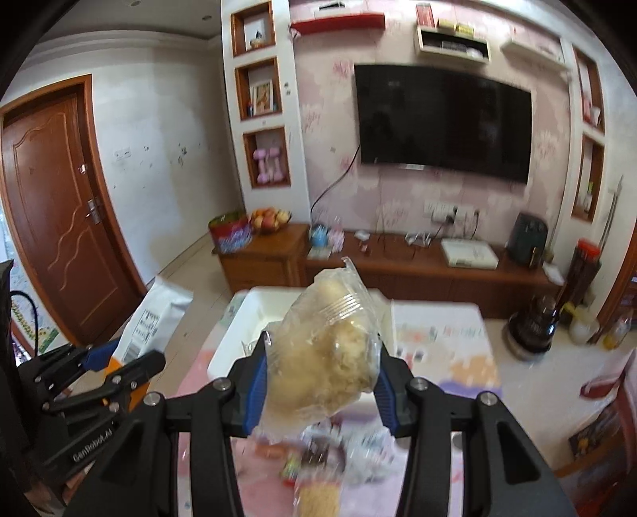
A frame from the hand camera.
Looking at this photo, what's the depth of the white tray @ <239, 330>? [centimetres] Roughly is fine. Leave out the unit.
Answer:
48
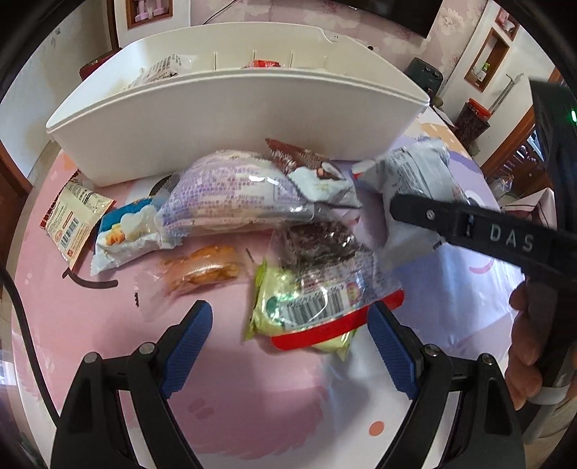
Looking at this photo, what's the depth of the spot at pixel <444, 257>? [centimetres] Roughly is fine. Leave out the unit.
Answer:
16
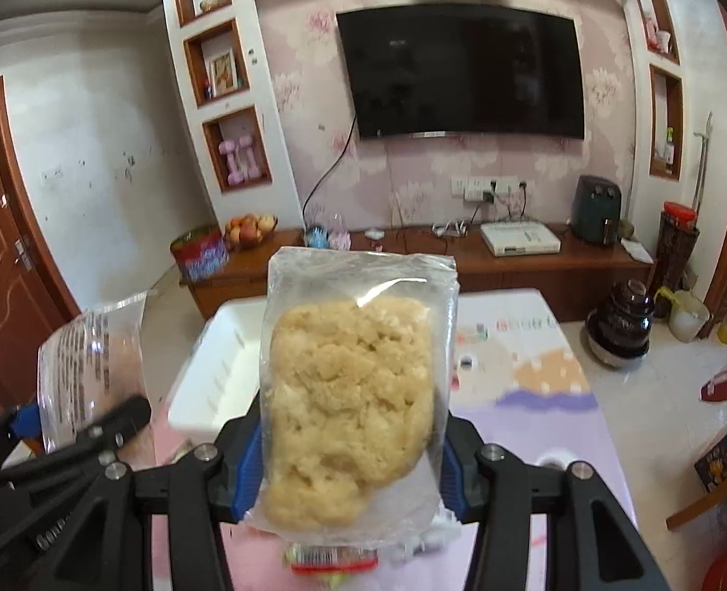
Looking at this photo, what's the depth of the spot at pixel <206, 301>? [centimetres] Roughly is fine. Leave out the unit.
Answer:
128
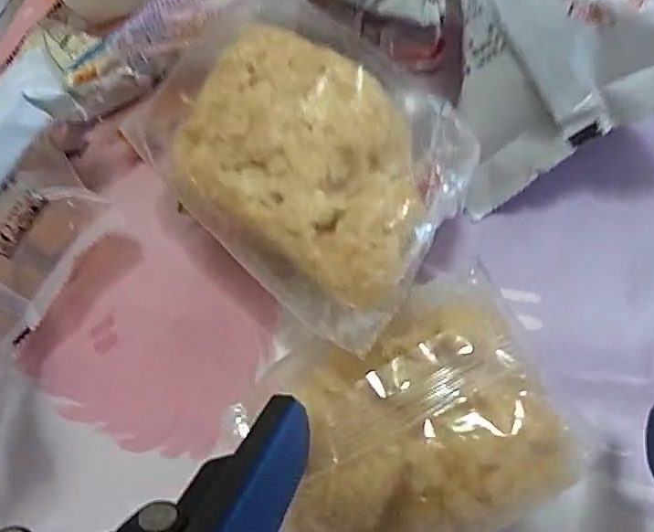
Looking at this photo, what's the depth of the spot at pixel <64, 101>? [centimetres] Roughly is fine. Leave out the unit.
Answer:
19
